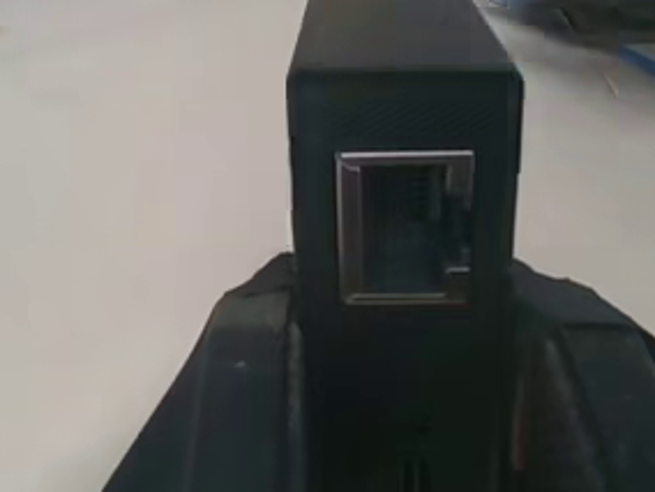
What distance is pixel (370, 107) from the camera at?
3.0 in
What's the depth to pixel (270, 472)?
2.5 in
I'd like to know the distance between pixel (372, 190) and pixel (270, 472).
1.0 in
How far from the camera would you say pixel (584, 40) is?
11.8 in
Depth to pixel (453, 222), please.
3.1 in
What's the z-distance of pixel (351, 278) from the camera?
3.1 in
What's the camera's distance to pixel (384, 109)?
3.0 in
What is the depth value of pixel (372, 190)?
3.1 in
